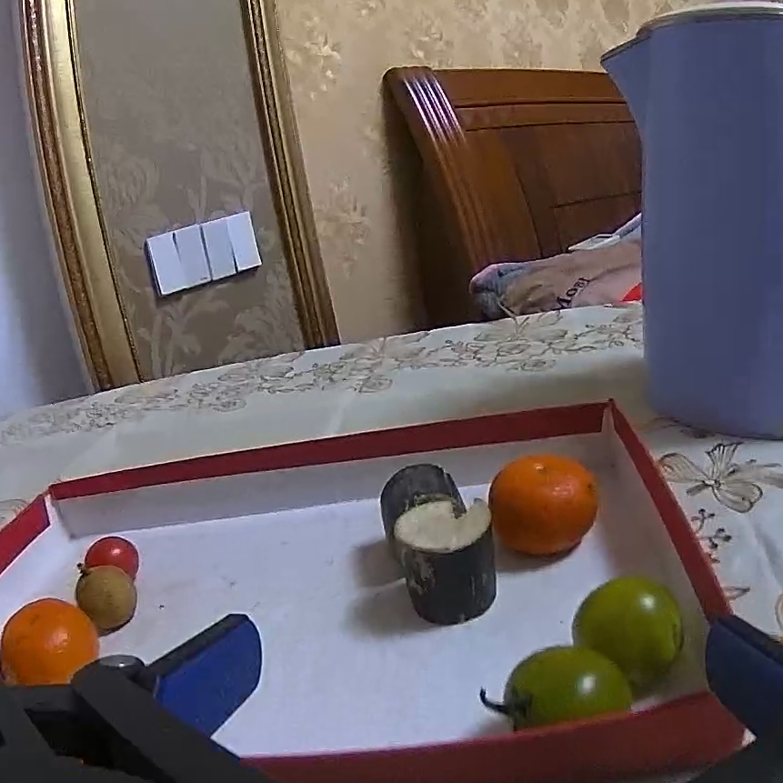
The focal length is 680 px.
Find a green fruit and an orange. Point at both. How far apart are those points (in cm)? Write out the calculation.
Green fruit: pixel (630, 619), depth ≈ 19.3 cm
Orange: pixel (545, 496), depth ≈ 26.0 cm
Offset in the image plane ≈ 3.8 cm
Depth offset = 26.0 − 19.3 = 6.7 cm
Total distance = √(offset in the image plane² + depth offset²) = √(3.8² + 6.7²) = 7.7 cm
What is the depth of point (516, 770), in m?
0.160
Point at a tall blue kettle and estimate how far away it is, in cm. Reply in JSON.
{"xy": [772, 283], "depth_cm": 31.9}
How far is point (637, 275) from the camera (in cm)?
107.7
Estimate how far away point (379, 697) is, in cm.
21.5
